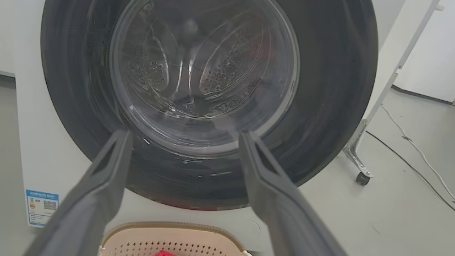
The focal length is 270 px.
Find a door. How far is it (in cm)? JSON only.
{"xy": [207, 60], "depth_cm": 45.9}
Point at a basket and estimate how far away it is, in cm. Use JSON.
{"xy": [179, 246], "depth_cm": 53.6}
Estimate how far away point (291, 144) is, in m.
0.423
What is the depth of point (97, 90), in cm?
43.1
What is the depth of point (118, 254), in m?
0.492
